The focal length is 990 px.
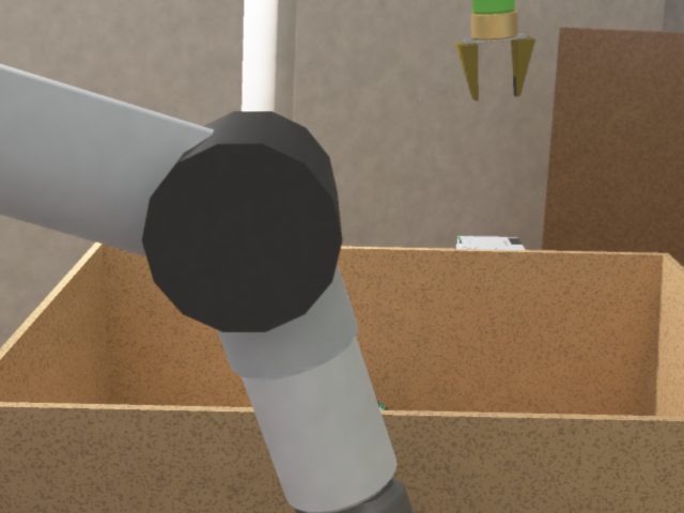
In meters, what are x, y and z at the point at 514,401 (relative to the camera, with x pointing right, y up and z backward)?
(0.189, -0.158, -1.081)

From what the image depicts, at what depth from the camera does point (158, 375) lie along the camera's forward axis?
3.528 feet

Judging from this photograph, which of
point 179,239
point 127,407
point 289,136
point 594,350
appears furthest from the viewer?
point 594,350

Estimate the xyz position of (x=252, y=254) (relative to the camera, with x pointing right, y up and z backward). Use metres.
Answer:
(-0.038, 0.001, -0.426)

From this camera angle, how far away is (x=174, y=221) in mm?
421

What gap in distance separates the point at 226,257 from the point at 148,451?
0.933 feet

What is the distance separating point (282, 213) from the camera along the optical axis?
421 millimetres

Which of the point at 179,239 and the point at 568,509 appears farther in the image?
the point at 568,509

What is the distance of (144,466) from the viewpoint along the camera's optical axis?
0.668 m

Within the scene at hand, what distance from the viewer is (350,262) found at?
3.401 ft

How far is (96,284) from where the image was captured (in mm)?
1014

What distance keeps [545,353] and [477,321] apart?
0.083 m

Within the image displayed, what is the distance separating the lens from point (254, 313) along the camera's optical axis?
43.4 centimetres

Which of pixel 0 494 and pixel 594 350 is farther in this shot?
pixel 594 350

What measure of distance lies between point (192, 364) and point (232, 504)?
408 millimetres

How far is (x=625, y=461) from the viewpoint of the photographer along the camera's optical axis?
66.4 centimetres

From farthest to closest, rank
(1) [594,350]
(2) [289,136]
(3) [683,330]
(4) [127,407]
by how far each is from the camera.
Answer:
(1) [594,350], (3) [683,330], (4) [127,407], (2) [289,136]

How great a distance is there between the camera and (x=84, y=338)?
0.972 metres

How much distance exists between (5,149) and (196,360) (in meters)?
0.667

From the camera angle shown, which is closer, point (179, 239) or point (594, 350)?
point (179, 239)

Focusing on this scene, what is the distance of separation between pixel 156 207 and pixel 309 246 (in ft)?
0.219

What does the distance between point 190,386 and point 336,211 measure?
0.694m

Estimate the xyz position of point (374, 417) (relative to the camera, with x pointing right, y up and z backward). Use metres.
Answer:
(0.016, -0.079, -0.486)
